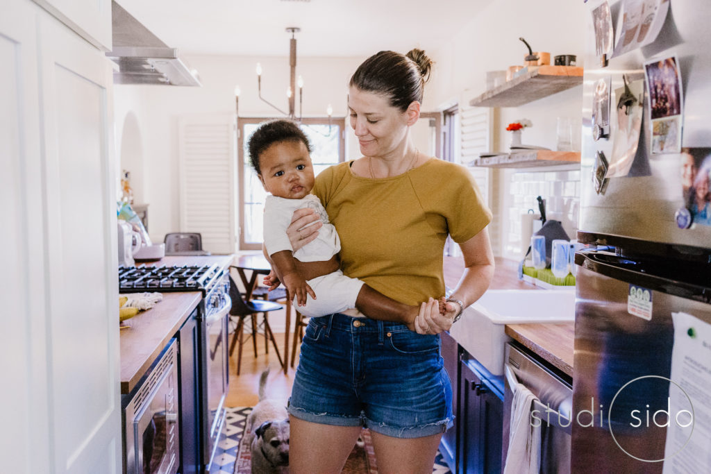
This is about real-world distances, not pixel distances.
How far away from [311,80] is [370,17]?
1.58m

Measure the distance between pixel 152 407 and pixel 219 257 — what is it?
2.33 metres

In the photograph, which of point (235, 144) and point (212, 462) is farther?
point (235, 144)

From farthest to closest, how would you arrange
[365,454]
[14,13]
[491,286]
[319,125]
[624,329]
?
[319,125]
[365,454]
[491,286]
[624,329]
[14,13]

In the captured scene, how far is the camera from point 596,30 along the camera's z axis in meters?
1.06

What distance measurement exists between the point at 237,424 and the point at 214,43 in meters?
3.61

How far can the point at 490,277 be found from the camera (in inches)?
52.9

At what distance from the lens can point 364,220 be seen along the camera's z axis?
1.29 m

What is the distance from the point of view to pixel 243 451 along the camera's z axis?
3.03 metres

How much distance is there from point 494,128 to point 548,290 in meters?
1.77

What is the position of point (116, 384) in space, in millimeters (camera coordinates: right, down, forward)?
(-539, 334, 1214)

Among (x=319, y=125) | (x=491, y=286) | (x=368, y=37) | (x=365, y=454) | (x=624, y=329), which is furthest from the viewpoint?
(x=319, y=125)

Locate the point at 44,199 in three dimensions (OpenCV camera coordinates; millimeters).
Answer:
(-479, -58, 829)

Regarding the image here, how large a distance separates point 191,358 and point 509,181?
242cm

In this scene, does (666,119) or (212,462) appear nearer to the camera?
(666,119)

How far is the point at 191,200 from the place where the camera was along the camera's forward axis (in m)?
5.68

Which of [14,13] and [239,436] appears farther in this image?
[239,436]

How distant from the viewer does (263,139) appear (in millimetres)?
1408

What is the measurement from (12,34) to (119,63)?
1928 mm

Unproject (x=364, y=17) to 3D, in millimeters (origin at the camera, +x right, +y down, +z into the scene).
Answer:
(76, -1777, 4336)

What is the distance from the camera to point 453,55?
4.90 metres

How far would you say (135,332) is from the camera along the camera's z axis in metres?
1.70

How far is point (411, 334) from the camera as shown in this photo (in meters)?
1.25
